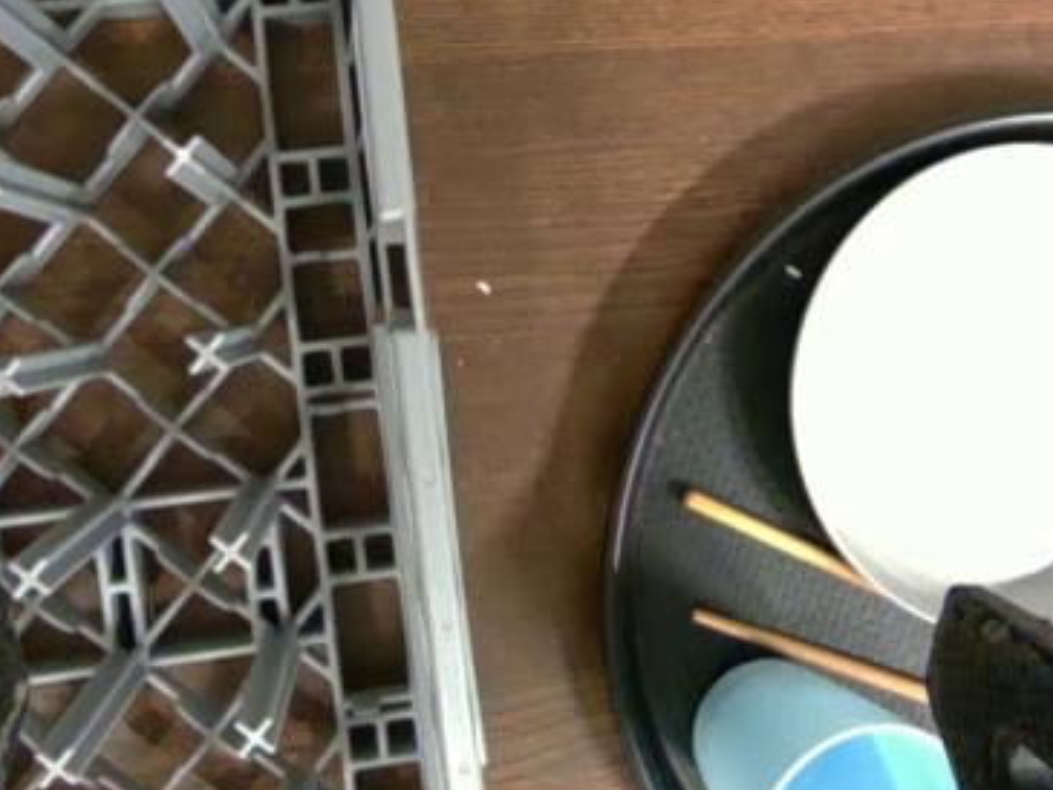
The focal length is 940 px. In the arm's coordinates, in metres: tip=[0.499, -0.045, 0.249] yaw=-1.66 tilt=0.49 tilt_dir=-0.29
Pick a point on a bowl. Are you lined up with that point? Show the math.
Bowl: at (1022, 376)
Going straight down, the gripper lands at: (420, 450)
Offset right in the picture ≈ 0.242 m
Offset up in the picture ≈ 0.015 m
Picture right, in the arm's axes = (cos(yaw), sin(yaw)) = (cos(-1.66), sin(-1.66)) = (-0.089, -0.996)
Picture up, in the arm's axes = (-sin(yaw), cos(yaw)) = (0.996, -0.089)
Move = offset right * picture right + offset up * picture up = 0.242 * (-0.089, -0.996) + 0.015 * (0.996, -0.089) = (-0.007, -0.242) m
New position = tip + move = (0.499, -0.045) + (-0.007, -0.242) = (0.492, -0.287) m
Distance to move = sqrt((-0.007)^2 + (-0.242)^2) = 0.242 m
Lined up (within 0.02 m)? 0.242 >= 0.02, so no
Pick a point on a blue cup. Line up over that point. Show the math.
Blue cup: at (823, 739)
Going straight down, the gripper lands at: (420, 450)
Offset right in the picture ≈ 0.121 m
Offset up in the picture ≈ -0.090 m
Picture right, in the arm's axes = (cos(yaw), sin(yaw)) = (cos(-1.66), sin(-1.66)) = (-0.089, -0.996)
Picture up, in the arm's axes = (-sin(yaw), cos(yaw)) = (0.996, -0.089)
Move = offset right * picture right + offset up * picture up = 0.121 * (-0.089, -0.996) + (-0.090) * (0.996, -0.089) = (-0.100, -0.113) m
New position = tip + move = (0.499, -0.045) + (-0.100, -0.113) = (0.399, -0.158) m
Distance to move = sqrt((-0.100)^2 + (-0.113)^2) = 0.151 m
Already lined up (within 0.02 m)? 0.151 >= 0.02, so no
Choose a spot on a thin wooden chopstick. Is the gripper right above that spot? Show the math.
Thin wooden chopstick: at (806, 653)
Going straight down, the gripper lands at: (420, 450)
Offset right in the picture ≈ 0.153 m
Offset up in the picture ≈ -0.092 m
Picture right, in the arm's axes = (cos(yaw), sin(yaw)) = (cos(-1.66), sin(-1.66)) = (-0.089, -0.996)
Picture up, in the arm's axes = (-sin(yaw), cos(yaw)) = (0.996, -0.089)
Move = offset right * picture right + offset up * picture up = 0.153 * (-0.089, -0.996) + (-0.092) * (0.996, -0.089) = (-0.105, -0.144) m
New position = tip + move = (0.499, -0.045) + (-0.105, -0.144) = (0.394, -0.189) m
Distance to move = sqrt((-0.105)^2 + (-0.144)^2) = 0.178 m
Lined up (within 0.02 m)? 0.178 >= 0.02, so no
